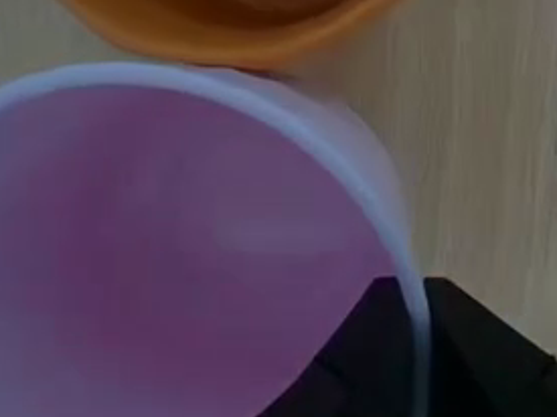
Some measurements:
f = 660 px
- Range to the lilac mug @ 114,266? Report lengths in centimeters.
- Roughly 15.0 cm.
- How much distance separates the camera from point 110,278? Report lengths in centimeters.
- Roughly 14.9 cm.
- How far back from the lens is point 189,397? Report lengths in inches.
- Roughly 5.6 in.
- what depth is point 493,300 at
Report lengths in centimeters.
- Roughly 23.0 cm.
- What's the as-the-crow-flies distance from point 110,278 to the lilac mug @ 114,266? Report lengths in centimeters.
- Roughly 0.3 cm.
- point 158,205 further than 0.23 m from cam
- No.
